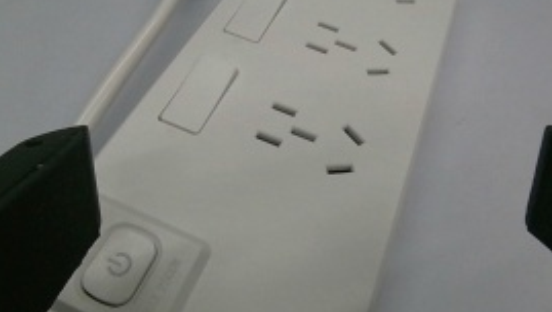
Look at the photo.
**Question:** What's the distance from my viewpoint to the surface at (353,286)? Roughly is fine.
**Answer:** 0.12m

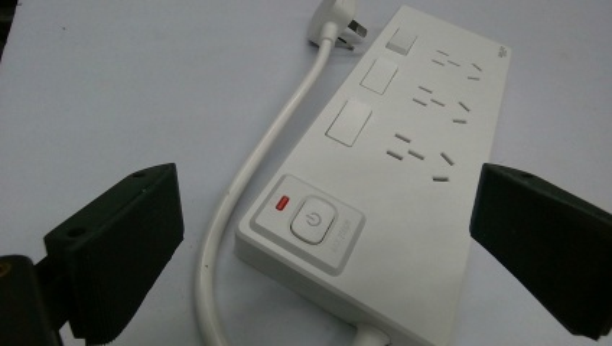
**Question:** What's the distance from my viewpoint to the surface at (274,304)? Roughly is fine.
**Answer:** 0.13m

